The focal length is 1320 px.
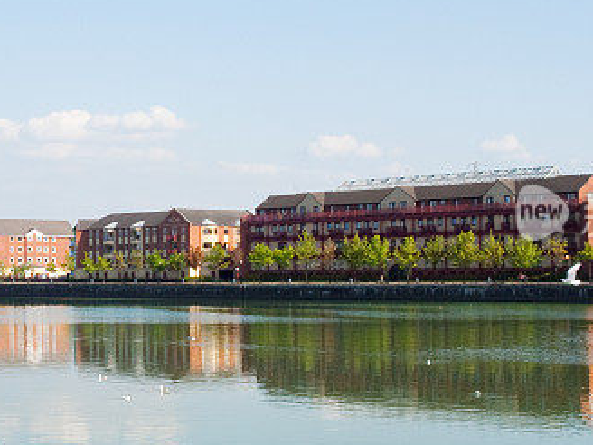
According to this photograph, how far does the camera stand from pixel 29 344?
251 feet

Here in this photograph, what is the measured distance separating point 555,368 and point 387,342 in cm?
1751

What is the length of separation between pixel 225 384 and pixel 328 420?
11.6m

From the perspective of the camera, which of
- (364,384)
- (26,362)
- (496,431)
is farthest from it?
(26,362)

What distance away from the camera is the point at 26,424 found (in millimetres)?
39441

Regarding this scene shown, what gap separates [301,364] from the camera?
60.4 m

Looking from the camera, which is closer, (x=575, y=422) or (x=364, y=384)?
(x=575, y=422)

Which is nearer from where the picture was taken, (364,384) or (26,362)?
(364,384)

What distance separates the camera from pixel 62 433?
3746 centimetres

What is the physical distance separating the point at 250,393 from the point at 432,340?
29007 mm

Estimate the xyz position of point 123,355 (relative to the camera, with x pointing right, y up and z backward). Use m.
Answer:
(-8.82, -6.77, -66.89)

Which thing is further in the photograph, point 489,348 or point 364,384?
point 489,348

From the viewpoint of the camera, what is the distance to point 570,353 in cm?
6555

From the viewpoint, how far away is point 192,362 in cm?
6187

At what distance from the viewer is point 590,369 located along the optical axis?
186 ft

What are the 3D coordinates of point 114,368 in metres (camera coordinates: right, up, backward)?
(-8.23, -6.58, -59.28)

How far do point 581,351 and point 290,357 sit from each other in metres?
14.5

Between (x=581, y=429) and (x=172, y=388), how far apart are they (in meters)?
17.1

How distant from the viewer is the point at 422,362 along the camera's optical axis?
198 ft

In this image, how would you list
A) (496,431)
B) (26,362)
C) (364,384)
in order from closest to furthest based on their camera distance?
(496,431)
(364,384)
(26,362)

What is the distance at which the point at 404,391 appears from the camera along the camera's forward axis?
158ft

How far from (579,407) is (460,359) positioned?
1901 cm

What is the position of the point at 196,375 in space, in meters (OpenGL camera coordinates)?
(-4.23, -6.42, -55.36)
